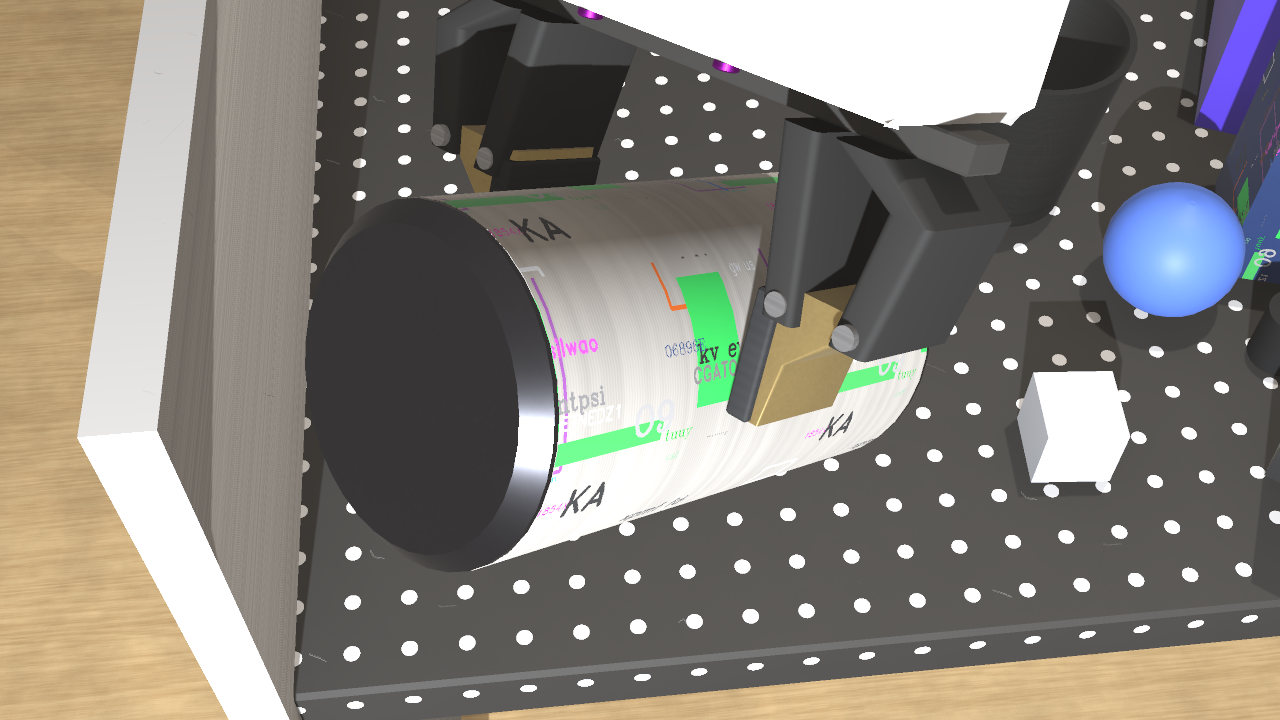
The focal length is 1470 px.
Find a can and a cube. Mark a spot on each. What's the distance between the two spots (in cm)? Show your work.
Can: at (556, 364), depth ≈ 23.5 cm
Cube: at (1072, 426), depth ≈ 56.2 cm
Offset in the image plane ≈ 18.0 cm
Depth offset = 56.2 − 23.5 = 32.7 cm
Total distance = √(offset in the image plane² + depth offset²) = √(18.0² + 32.7²) = 37.3 cm
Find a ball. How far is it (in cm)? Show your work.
Position in the image: (1173, 249)
Edge pixels: (1103, 249), (1245, 249)
Apparent size = 1245 − 1103 = 142 px
Actual size ≈ 5.5 cm
Depth = focal length × actual size ÷ apparent size = 1470 × 5.5 ÷ 142 = 56.9 cm
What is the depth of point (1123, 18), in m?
0.617
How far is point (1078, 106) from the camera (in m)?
0.597
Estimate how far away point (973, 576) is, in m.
0.558
